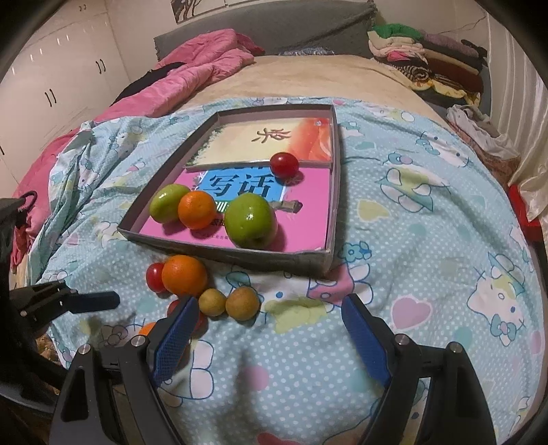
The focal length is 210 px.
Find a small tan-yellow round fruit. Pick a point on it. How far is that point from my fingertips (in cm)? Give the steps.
Where the fingertips would meet: pixel (273, 297), depth ≈ 12.9 cm
Small tan-yellow round fruit: pixel (242, 303), depth ≈ 15.0 cm
Forward = object depth − fingertip depth = 15.0 − 12.9 = 2.1 cm
Right of the fingertips ≈ -2.3 cm
Down from the fingertips ≈ 1.1 cm
Distance = √(forward² + right² + down²) = √(2.1² + (-2.3)² + 1.1²) = 3.3 cm
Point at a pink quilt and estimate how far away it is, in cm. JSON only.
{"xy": [210, 68], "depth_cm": 70.7}
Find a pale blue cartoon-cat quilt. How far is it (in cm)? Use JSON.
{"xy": [432, 249], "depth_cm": 15.2}
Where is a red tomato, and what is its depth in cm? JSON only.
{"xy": [153, 275], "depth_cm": 16.9}
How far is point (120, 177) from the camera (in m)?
0.296
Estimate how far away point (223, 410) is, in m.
0.113
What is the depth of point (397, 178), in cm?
19.8
